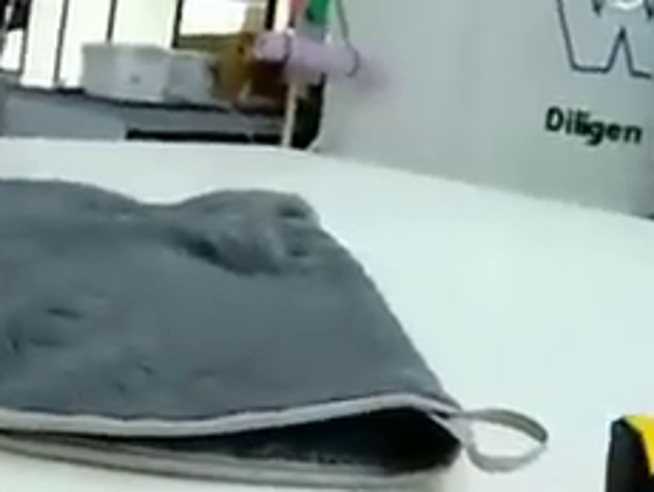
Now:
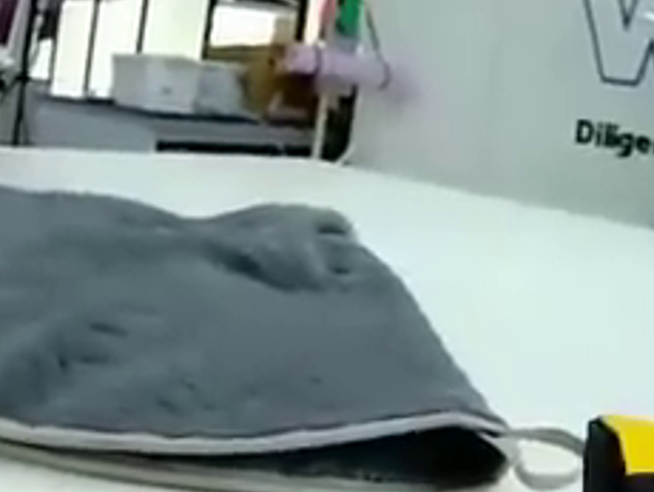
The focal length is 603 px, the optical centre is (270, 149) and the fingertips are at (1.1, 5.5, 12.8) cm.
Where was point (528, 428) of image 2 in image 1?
[480, 410]
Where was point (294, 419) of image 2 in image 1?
[246, 401]
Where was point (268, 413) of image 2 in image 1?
[221, 395]
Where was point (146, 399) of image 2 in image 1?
[99, 381]
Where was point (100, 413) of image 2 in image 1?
[53, 395]
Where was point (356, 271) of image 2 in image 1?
[315, 255]
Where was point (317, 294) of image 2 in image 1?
[275, 278]
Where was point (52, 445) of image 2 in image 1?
[5, 427]
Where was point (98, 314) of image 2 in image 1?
[55, 298]
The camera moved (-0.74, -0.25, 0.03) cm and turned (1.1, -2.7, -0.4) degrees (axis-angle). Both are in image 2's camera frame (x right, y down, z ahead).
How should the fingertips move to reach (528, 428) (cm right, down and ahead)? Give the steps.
In image 1: (480, 410)
Lens distortion: too large to triangulate
Depth by eye ≈ 16.1 cm
Right of the camera ≈ 8.0 cm
Down from the camera ≈ 8.7 cm
From the fingertips = (right, down, depth) - fingertips = (8.0, 8.7, 16.1) - (1.1, 5.5, 12.8) = (6.9, 3.2, 3.3) cm
If I closed now, would that point be between the fingertips? no
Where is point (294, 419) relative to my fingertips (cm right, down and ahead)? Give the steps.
In image 1: (246, 401)
Lens distortion: too large to triangulate
Depth by eye ≈ 18.0 cm
Right of the camera ≈ 0.7 cm
Down from the camera ≈ 8.7 cm
From the fingertips = (right, down, depth) - fingertips = (0.7, 8.7, 18.0) - (1.1, 5.5, 12.8) = (-0.4, 3.2, 5.2) cm
If I closed now, would that point be between the fingertips? no
